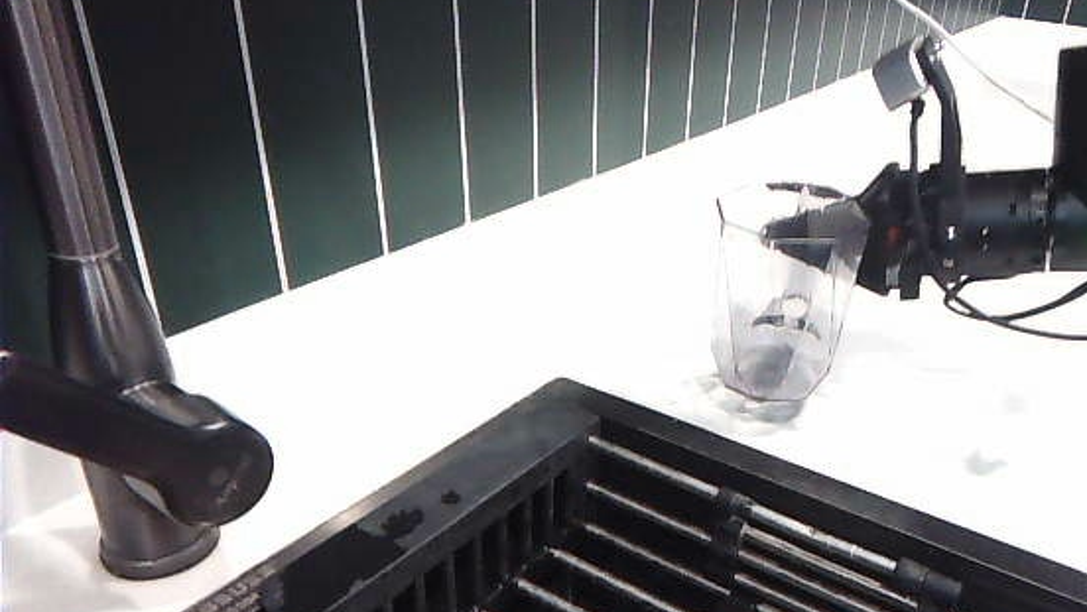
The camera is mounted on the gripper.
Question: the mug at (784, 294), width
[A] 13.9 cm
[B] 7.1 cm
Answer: [B]

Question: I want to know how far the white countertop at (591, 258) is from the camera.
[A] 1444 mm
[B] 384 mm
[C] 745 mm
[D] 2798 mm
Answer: [C]

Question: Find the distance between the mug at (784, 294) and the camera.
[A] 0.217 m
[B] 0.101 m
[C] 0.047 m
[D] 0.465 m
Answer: [D]

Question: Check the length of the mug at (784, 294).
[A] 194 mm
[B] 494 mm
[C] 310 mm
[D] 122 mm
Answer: [D]

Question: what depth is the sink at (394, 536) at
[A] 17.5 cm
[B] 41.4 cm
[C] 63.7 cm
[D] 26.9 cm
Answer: [B]

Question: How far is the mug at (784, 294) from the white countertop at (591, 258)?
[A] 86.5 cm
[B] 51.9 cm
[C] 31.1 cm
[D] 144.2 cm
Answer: [C]

